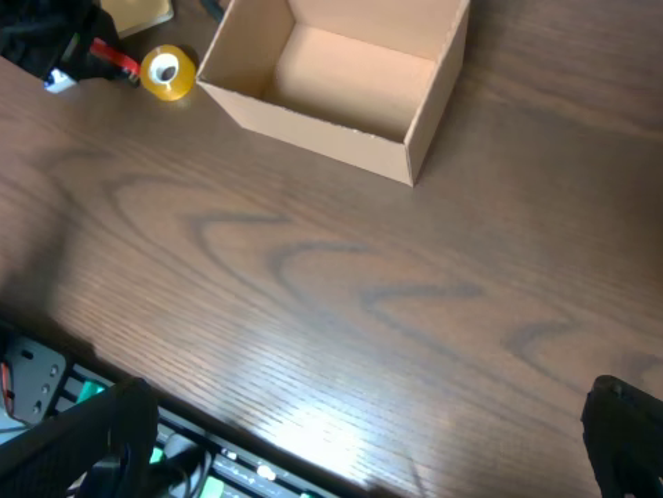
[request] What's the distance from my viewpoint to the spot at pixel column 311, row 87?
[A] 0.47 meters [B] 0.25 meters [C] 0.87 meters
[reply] [A] 0.47 meters
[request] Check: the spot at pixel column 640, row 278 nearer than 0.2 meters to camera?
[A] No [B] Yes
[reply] [A] No
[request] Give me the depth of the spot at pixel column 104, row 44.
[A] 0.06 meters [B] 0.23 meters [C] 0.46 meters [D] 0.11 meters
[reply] [C] 0.46 meters
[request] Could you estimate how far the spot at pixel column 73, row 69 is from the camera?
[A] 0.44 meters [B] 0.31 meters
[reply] [A] 0.44 meters
